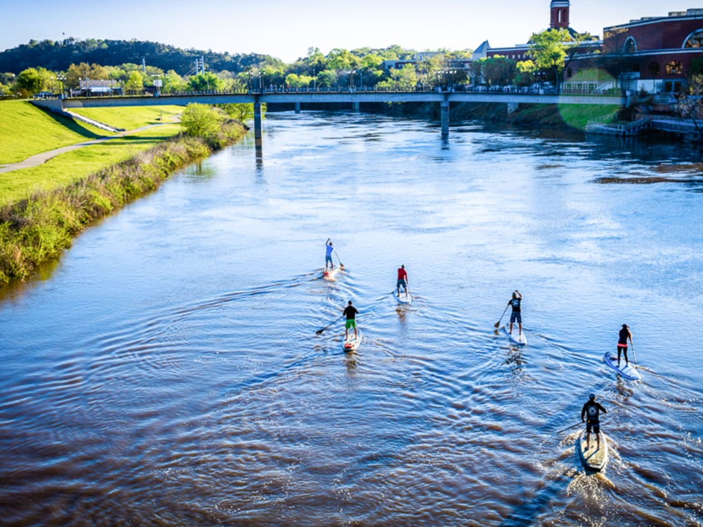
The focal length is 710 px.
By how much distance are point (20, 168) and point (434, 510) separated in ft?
184

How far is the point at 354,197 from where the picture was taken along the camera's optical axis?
58.4 metres

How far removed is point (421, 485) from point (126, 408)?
32.4 ft

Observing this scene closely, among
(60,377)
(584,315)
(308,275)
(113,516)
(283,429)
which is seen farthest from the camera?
(308,275)

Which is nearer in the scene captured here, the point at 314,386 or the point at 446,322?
the point at 314,386

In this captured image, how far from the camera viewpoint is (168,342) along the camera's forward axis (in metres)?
27.6

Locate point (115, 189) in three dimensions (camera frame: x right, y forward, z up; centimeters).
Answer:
(-1875, 5679, 588)

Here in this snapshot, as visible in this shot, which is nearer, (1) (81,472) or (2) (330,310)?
(1) (81,472)

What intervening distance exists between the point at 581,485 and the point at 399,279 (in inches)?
583

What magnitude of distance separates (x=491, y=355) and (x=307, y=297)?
9.96 metres

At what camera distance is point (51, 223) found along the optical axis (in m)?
42.4

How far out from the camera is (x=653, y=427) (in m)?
20.4

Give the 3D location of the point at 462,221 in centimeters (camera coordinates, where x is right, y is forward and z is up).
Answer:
(747, 4780, 279)

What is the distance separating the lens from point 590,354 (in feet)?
83.8

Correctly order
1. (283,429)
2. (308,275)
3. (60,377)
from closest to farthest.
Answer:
(283,429) → (60,377) → (308,275)

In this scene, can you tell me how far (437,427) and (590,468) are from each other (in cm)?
445

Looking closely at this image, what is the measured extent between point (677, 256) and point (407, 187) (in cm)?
2918

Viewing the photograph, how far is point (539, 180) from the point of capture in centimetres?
6413

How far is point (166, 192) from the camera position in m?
62.3

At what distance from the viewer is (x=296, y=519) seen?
16832 millimetres

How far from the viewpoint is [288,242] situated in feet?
141

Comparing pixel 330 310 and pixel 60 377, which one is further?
pixel 330 310

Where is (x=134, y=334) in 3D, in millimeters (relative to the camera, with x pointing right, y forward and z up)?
(-8587, 28412, -2806)
